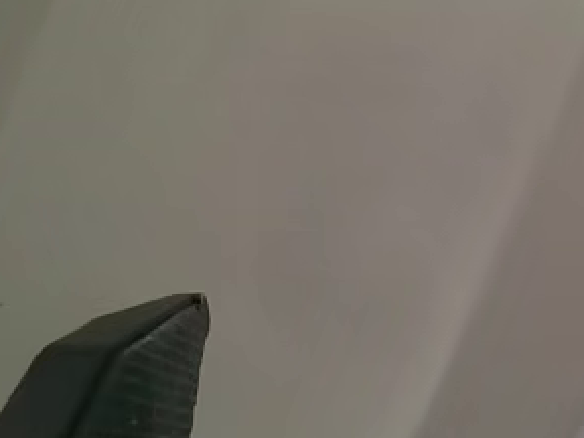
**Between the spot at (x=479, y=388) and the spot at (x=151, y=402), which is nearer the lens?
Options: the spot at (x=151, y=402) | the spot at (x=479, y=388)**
the spot at (x=151, y=402)

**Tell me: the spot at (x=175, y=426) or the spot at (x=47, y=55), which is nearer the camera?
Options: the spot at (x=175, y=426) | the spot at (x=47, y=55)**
the spot at (x=175, y=426)

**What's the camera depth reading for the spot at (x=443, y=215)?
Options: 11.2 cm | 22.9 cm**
11.2 cm

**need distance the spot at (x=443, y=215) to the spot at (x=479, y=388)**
2.5 cm.

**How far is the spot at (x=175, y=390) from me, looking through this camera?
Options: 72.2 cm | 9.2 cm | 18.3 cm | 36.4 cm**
9.2 cm

